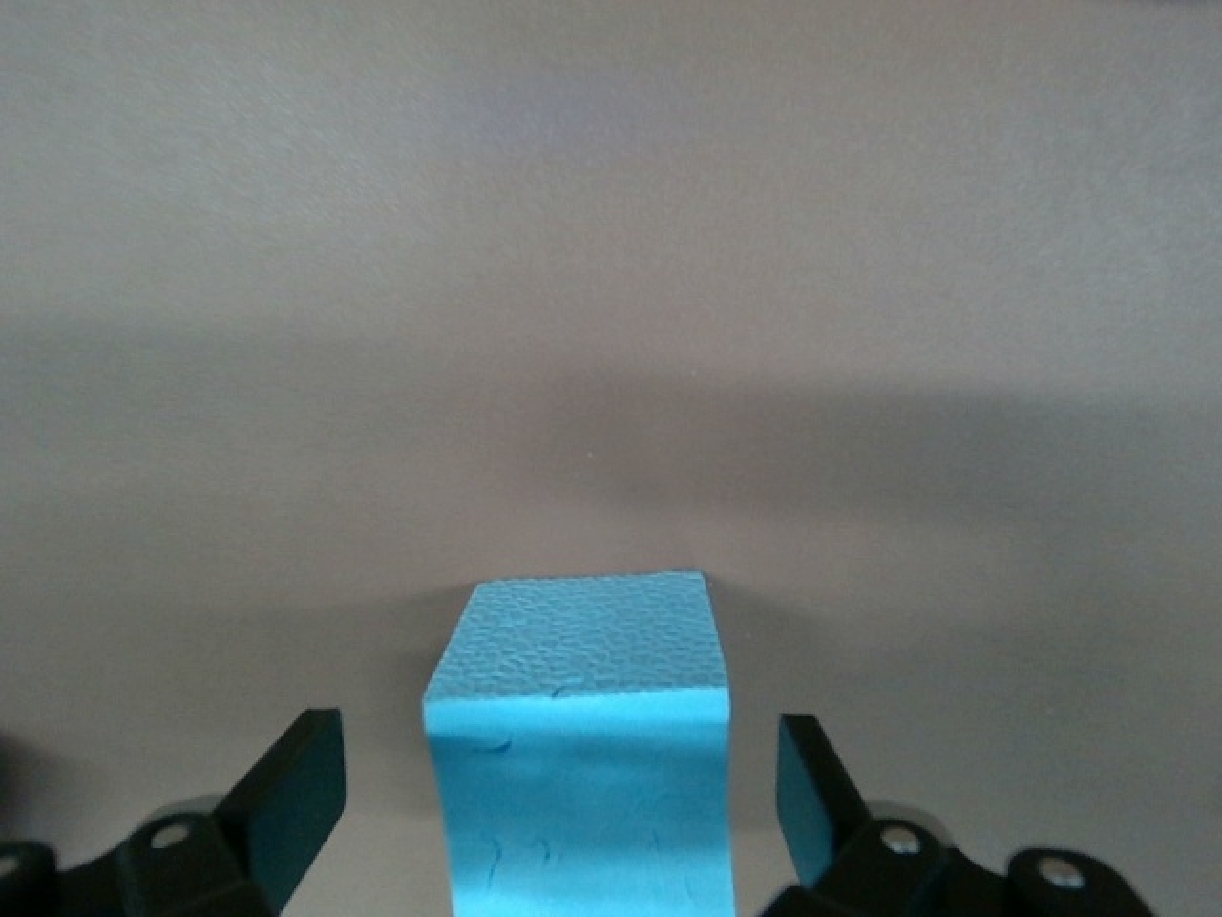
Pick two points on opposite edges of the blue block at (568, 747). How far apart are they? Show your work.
Actual size ≈ 5.5 cm
Endpoints: (433, 751), (727, 743)
Size in pixels = sqrt((727 - 433)^2 + (751 - 743)^2) = 294 px
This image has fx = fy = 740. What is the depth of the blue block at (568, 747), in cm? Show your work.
Depth = focal length * actual size / size in pixels = 740 * 5.5 / 294 = 13.8 cm
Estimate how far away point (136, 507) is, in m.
0.19
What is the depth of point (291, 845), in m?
0.12
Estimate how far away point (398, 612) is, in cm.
19.4
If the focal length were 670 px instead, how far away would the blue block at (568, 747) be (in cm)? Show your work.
Depth = focal length * actual size / size in pixels = 670 * 5.5 / 294 = 12.5 cm
